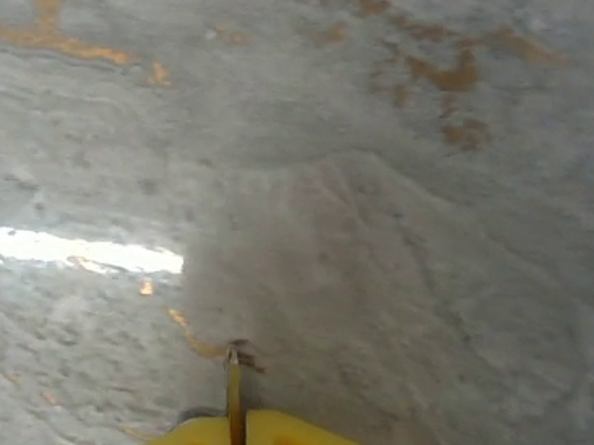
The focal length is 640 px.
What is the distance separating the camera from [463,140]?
0.077m

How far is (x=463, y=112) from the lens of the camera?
0.075 metres

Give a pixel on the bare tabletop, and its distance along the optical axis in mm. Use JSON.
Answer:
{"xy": [440, 223], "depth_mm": 80}

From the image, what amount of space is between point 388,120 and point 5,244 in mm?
58

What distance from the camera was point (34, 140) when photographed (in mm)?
84

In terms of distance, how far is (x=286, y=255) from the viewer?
0.085 meters

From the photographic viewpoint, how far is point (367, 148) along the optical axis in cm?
7.8

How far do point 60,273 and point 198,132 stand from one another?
31 millimetres

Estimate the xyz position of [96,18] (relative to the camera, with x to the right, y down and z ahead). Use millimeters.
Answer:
(-25, -26, 77)

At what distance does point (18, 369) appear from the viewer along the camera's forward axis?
98 millimetres

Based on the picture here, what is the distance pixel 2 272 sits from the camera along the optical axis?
3.63 inches

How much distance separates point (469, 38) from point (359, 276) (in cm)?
3.2

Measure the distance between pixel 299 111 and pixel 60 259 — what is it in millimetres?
41

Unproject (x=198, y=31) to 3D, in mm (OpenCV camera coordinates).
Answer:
(-12, -23, 76)

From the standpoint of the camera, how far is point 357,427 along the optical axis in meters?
0.093
